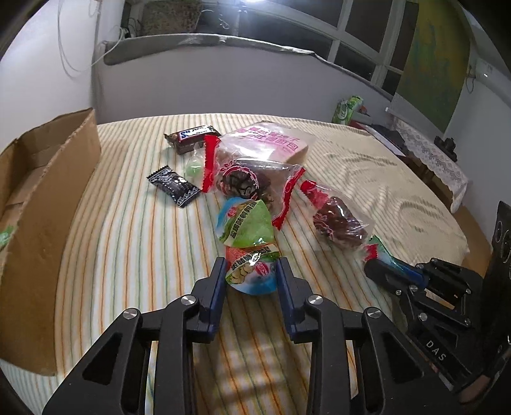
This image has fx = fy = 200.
<question>If this photo is mirrored horizontally, which side of the green packet @ (243, 225) will the black packet @ (165, 179) be on, left or right?</question>
<answer>Right</answer>
<question>In the camera image, the green packet @ (243, 225) is present on which side of the black packet @ (165, 179): right or left?</question>
<answer>Right</answer>
<question>Drag the striped cloth @ (139, 251) horizontally toward the nearest side edge of the frame. Which of its sides is at the back, right or left?</question>
<answer>Right</answer>
<question>Should a centred tool travel towards or away from the left side of the frame to grab the striped cloth @ (139, 251)?</question>
<answer>Towards</answer>
